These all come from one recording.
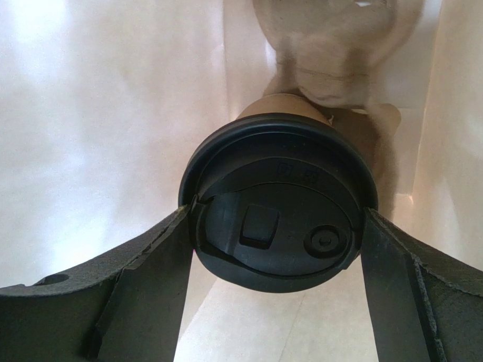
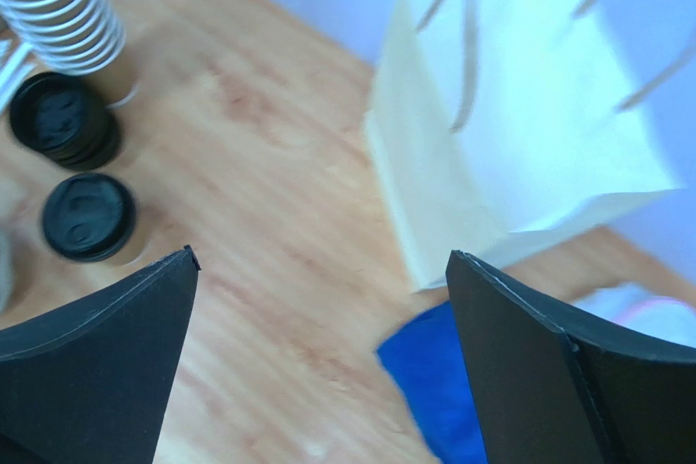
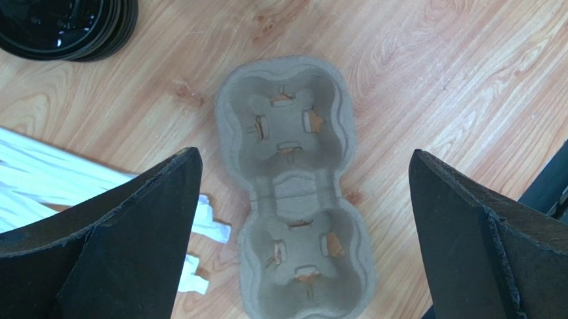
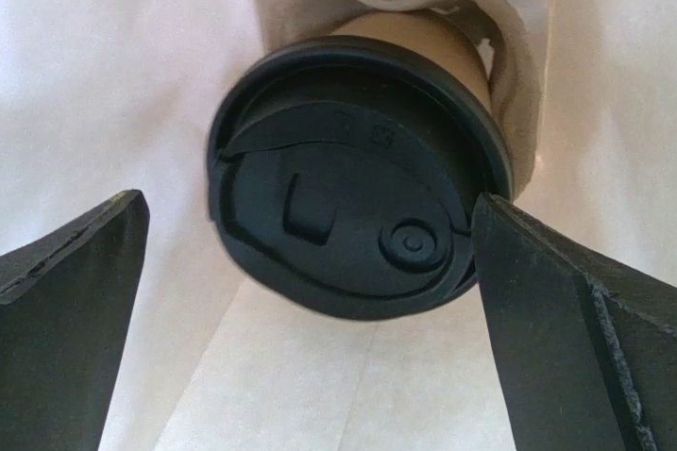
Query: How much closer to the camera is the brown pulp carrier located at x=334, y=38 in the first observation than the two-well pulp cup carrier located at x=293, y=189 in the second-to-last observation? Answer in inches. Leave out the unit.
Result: 4.3
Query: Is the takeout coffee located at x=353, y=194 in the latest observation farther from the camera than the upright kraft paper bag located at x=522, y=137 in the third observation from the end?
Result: No
